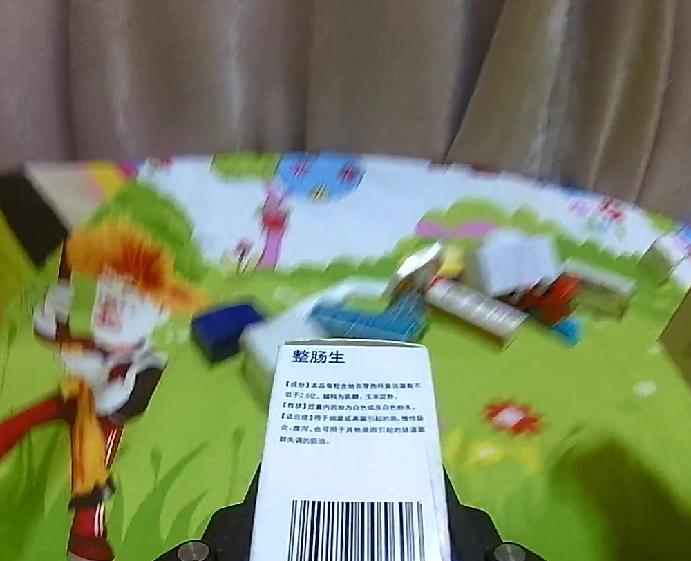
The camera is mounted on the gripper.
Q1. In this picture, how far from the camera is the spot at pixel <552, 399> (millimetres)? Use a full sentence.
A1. In camera coordinates, the spot at pixel <552, 399> has a depth of 245 mm.

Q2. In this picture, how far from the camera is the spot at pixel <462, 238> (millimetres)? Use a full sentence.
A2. In camera coordinates, the spot at pixel <462, 238> has a depth of 451 mm.

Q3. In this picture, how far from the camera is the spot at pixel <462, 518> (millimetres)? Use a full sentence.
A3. In camera coordinates, the spot at pixel <462, 518> has a depth of 79 mm.

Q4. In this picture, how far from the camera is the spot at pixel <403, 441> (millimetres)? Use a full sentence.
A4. In camera coordinates, the spot at pixel <403, 441> has a depth of 88 mm.

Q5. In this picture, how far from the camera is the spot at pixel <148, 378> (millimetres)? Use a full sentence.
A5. In camera coordinates, the spot at pixel <148, 378> has a depth of 248 mm.

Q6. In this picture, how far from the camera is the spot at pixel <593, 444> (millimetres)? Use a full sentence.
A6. In camera coordinates, the spot at pixel <593, 444> has a depth of 209 mm.

